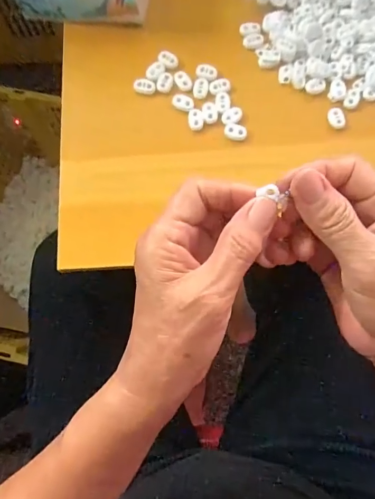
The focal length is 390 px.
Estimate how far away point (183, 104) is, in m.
0.396
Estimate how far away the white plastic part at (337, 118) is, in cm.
39.3
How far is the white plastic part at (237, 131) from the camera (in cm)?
39.1
